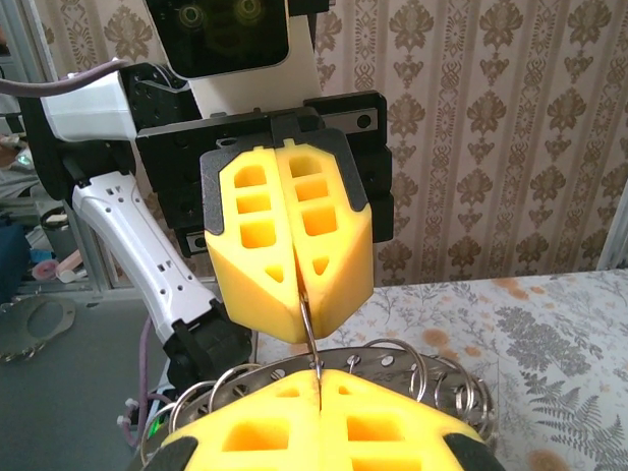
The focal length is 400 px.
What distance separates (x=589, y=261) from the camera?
0.830 m

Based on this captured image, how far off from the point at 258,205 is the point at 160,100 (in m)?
0.174

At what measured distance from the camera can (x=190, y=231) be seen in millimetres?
176

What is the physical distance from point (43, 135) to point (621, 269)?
1.010 meters

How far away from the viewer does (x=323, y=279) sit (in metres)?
0.105

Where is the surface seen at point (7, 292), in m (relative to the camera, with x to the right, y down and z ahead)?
(-0.554, 0.103, 0.709)

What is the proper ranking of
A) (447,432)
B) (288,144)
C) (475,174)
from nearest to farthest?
1. (447,432)
2. (288,144)
3. (475,174)

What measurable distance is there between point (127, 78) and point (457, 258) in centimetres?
68.7

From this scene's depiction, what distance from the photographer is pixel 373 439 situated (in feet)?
0.238

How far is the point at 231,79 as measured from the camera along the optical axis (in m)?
0.156

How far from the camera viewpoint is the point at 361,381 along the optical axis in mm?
83

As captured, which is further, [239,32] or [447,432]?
[239,32]

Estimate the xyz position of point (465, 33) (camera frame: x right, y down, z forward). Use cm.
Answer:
(23.6, -31.5, 61.5)

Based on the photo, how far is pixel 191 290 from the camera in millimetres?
435

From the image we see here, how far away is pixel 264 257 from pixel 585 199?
2.786 feet

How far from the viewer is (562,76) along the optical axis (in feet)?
2.145

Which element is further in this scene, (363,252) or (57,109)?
(57,109)
